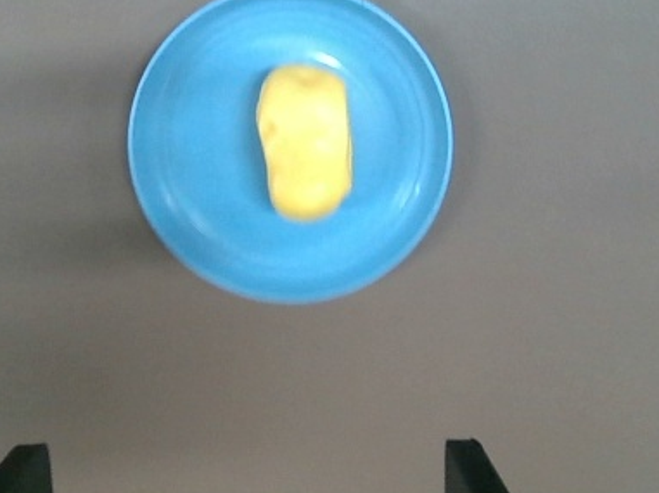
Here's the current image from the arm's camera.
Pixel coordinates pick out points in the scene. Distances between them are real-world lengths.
The point at (438, 243) and the point at (642, 447) sit about 227 mm from each other.
From the lens, the point at (63, 268) is about 451 mm away.
Measured point to point, the point at (547, 54) and the point at (63, 268) are 346 mm apart.
